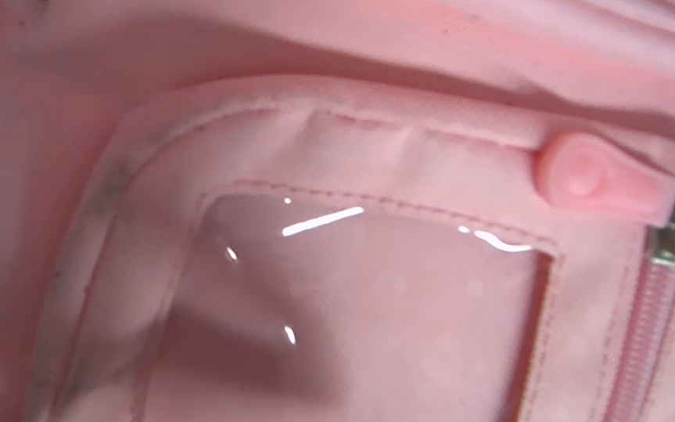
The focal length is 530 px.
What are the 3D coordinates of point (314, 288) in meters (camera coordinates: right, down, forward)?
(-0.005, 0.013, 0.101)

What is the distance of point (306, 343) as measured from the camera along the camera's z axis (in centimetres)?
10.4

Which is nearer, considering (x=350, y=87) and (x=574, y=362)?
(x=350, y=87)

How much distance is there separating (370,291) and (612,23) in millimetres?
66

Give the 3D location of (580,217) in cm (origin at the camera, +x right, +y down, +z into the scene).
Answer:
(4.3, 0.1, 11.4)

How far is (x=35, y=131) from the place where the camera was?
0.081m

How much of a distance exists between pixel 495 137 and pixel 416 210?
18 mm

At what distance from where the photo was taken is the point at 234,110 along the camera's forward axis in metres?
0.084

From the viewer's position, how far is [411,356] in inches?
4.43

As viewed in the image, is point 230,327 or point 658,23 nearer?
point 230,327

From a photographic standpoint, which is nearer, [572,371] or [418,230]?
[418,230]

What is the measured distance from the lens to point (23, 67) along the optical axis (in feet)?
0.259

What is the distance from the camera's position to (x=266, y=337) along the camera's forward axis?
101mm

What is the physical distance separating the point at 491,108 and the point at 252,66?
4.3 centimetres

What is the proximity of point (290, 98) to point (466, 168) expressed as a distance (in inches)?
1.39

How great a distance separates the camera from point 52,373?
8.5 centimetres

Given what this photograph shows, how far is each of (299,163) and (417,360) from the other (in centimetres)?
4.7

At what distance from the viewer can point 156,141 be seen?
0.274 feet

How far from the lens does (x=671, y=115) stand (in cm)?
13.0

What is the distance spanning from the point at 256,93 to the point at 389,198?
3.0 centimetres

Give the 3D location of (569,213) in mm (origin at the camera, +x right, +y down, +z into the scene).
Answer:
(41, 0, 113)
